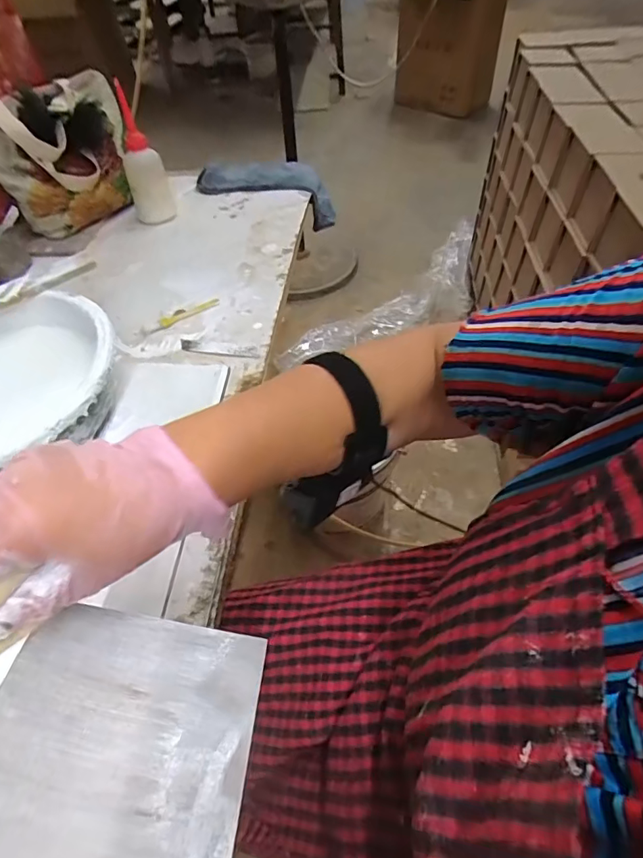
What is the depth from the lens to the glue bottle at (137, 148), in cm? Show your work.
Opposite edges: (116, 79), (158, 225)
Physical size across the view ≈ 22.4 cm
Size in pixels = √((158 - 116)² + (225 - 79)²) = 152 px
Focal length ≈ 480 px
Depth = focal length × physical size / size in pixels = 480 × 22.4 / 152 = 70.7 cm
